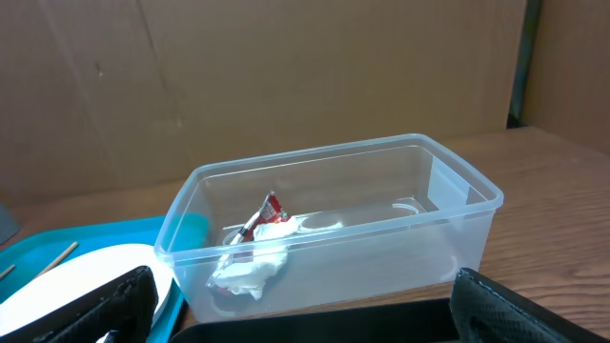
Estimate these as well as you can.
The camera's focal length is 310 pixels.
Q: I want the one farther from the camera, point [304, 96] or point [606, 216].
1: point [606, 216]
2: point [304, 96]
A: 2
Q: What's the range from the camera to point [263, 142]?
1: 0.61 m
2: 0.13 m
3: 0.28 m
4: 1.33 m
A: 1
Q: Which one is less deep in the scene, point [193, 221] or point [346, 190]?
1: point [346, 190]
2: point [193, 221]
A: 2
